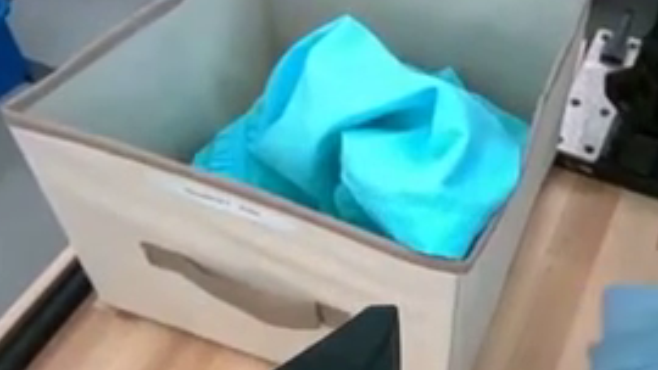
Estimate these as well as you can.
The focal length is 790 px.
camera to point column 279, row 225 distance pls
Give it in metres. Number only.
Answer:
0.456
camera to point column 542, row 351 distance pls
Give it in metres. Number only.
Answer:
0.593
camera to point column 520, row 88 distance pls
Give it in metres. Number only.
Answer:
0.640
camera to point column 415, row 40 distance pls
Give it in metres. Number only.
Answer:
0.661
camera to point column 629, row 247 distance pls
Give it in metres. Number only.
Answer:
0.654
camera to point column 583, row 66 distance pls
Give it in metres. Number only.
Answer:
0.731
